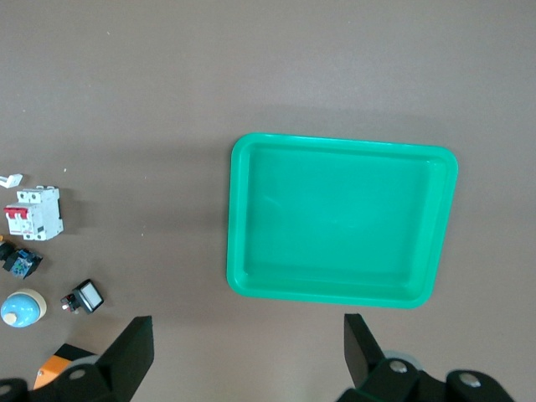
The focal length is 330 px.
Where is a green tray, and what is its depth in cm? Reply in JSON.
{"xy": [337, 221], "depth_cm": 52.3}
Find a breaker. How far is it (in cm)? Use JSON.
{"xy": [34, 218], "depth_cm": 47.5}
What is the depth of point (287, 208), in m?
0.520
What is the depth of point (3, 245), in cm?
52.9
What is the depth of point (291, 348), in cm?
58.3
